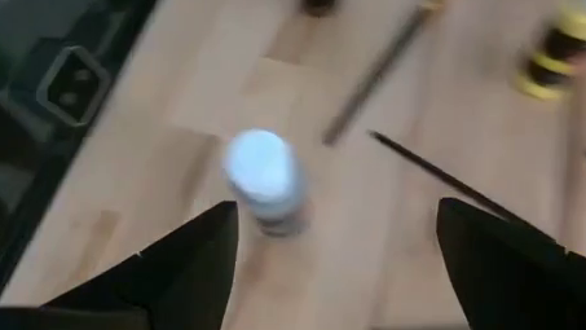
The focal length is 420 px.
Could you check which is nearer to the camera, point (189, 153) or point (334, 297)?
point (334, 297)
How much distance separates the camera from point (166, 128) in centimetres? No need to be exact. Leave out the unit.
30
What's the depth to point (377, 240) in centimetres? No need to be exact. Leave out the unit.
26
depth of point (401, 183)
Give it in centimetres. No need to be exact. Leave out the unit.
27
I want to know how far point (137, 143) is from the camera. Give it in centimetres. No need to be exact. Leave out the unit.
29
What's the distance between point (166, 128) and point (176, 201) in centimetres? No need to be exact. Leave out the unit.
5
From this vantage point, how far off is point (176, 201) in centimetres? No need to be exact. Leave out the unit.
28
